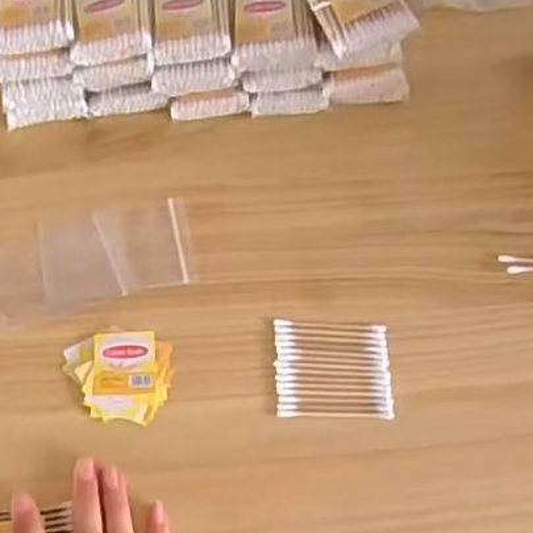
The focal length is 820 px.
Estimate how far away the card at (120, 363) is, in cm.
52.5
